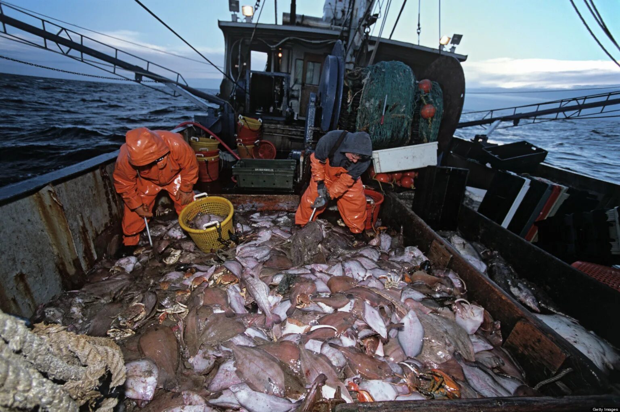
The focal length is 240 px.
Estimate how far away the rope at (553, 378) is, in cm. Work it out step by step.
Edges: (533, 389), (572, 369)
Real span ≈ 37.5 cm
Span in pixels = √((572 - 533)² + (389 - 369)²) = 44 px
Depth = focal length × real span / span in pixels = 240 × 37.5 / 44 = 204.5 cm
